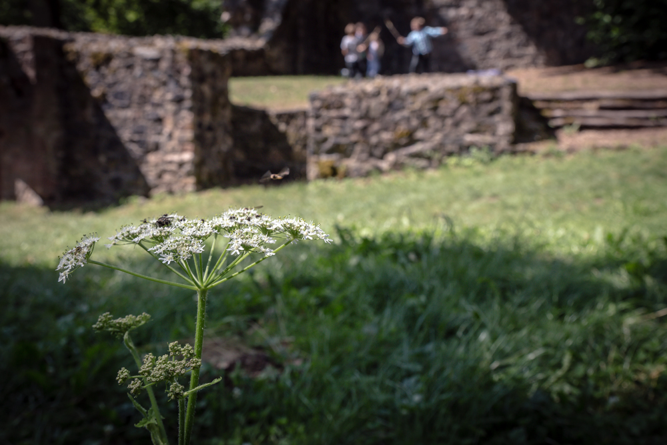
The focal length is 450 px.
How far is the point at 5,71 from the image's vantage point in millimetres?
7742

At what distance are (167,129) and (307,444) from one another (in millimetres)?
7271

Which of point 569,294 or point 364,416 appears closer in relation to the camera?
point 364,416

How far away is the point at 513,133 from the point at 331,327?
6.57 metres

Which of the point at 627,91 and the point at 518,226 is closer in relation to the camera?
the point at 518,226

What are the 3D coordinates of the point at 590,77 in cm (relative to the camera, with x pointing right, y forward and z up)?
(610, 1067, 345)

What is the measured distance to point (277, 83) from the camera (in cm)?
1248

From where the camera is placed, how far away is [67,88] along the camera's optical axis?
26.7 feet

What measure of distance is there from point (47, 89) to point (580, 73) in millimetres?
12039

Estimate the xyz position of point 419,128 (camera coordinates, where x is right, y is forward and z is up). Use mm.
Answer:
(1532, 8039, 1682)

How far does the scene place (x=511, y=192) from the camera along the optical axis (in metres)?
5.86

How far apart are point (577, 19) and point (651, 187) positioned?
835 centimetres

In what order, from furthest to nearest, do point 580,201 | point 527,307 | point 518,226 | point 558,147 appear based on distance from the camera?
point 558,147
point 580,201
point 518,226
point 527,307

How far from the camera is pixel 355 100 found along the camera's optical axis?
26.6 ft

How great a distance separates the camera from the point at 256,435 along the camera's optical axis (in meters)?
1.90

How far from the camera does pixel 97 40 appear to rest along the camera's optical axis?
27.2 feet

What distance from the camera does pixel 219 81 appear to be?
8625 mm

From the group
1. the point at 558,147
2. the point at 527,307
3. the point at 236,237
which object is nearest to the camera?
the point at 236,237

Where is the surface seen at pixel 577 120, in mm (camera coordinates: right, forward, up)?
(4549, 8367, 1899)

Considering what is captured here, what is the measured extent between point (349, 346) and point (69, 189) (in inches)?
313

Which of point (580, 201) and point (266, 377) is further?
point (580, 201)

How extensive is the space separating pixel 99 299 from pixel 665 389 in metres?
3.29

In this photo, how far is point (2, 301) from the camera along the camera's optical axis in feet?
9.54
